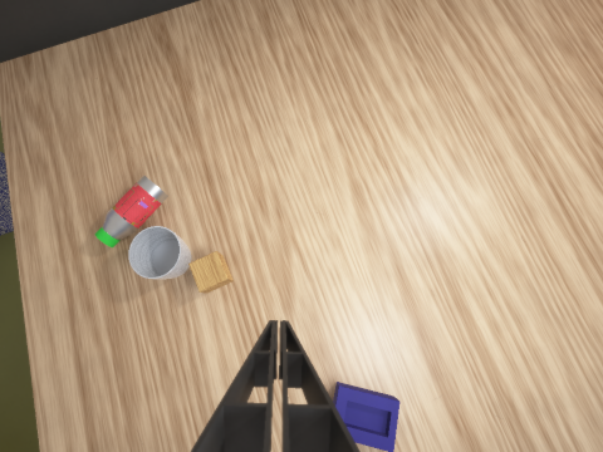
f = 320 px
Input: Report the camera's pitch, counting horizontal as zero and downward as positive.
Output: 76 deg.
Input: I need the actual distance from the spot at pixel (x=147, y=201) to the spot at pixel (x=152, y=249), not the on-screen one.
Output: 7 centimeters.
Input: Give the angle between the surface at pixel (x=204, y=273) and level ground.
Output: 0 deg.
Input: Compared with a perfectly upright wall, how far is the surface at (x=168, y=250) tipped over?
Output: 90 deg.
